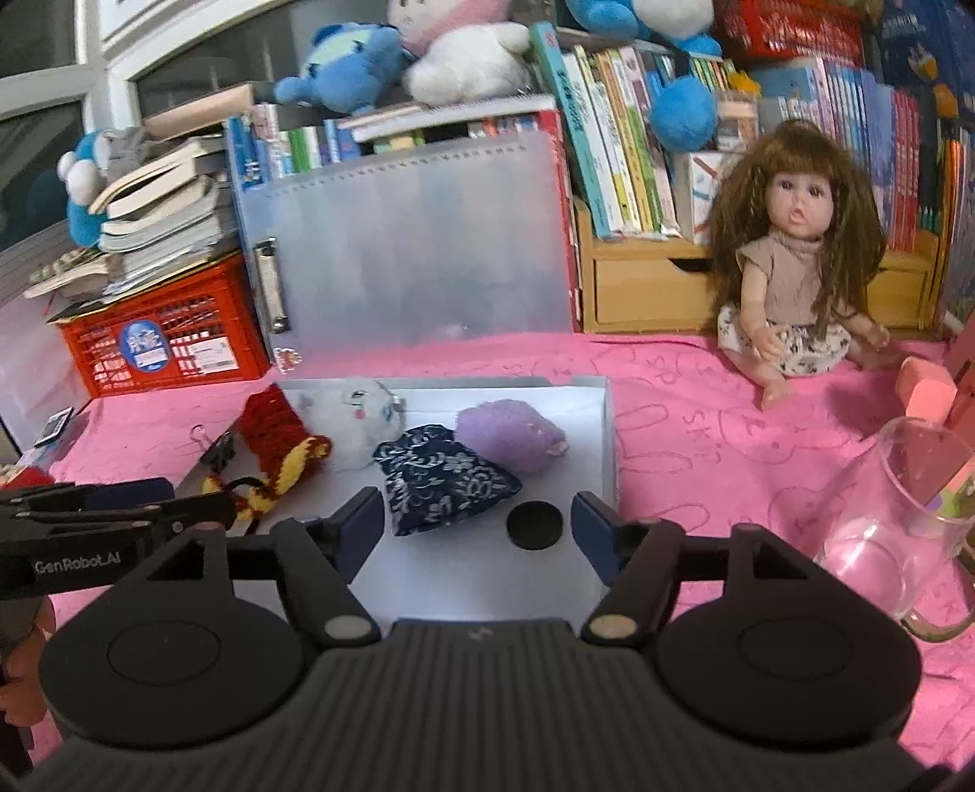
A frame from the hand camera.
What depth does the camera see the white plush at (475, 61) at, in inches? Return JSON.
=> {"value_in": 15.2}
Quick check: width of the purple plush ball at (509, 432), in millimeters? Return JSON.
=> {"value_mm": 63}
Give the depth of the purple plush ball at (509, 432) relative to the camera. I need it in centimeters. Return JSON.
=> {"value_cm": 27.7}
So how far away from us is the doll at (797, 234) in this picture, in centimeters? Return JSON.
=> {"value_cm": 31.3}
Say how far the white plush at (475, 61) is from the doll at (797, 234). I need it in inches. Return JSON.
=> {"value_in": 14.1}
